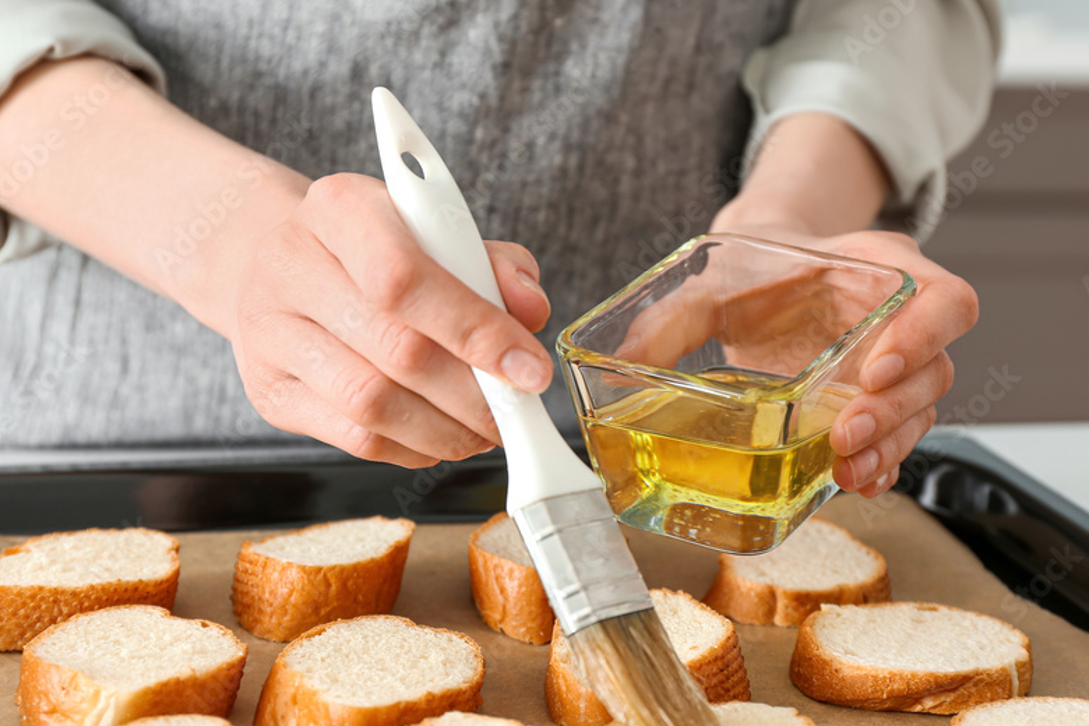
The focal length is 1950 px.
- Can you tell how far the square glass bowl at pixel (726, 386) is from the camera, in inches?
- It's roughly 21.1 inches from the lens.
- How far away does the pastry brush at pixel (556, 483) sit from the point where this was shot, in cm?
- It's 51.8 centimetres away.
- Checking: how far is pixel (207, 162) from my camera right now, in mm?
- 604 millimetres, roughly.
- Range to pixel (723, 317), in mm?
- 622 millimetres, roughly.
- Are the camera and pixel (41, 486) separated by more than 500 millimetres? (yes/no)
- Yes.
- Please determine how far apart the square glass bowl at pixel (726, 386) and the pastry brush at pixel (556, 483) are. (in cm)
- Around 5.7 centimetres.
